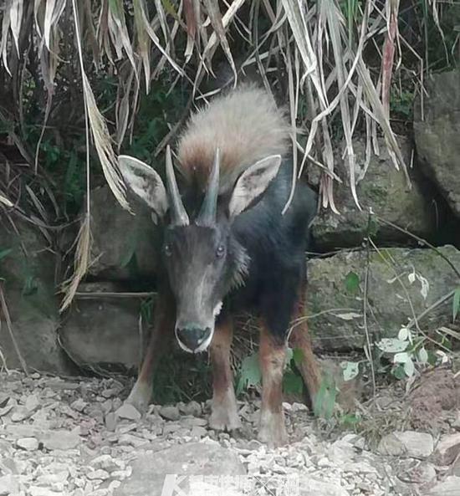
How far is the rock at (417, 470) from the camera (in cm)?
358.6
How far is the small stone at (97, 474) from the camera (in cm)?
343.6
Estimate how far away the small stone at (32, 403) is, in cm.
404.3
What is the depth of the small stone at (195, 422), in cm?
390.6
